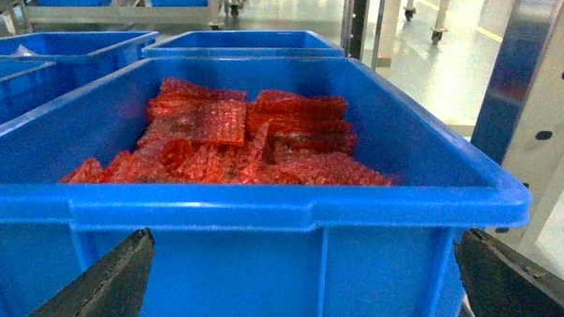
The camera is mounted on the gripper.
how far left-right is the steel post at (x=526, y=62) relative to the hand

That's 176 millimetres right.

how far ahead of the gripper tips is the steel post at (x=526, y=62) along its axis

Around 198 millimetres forward.

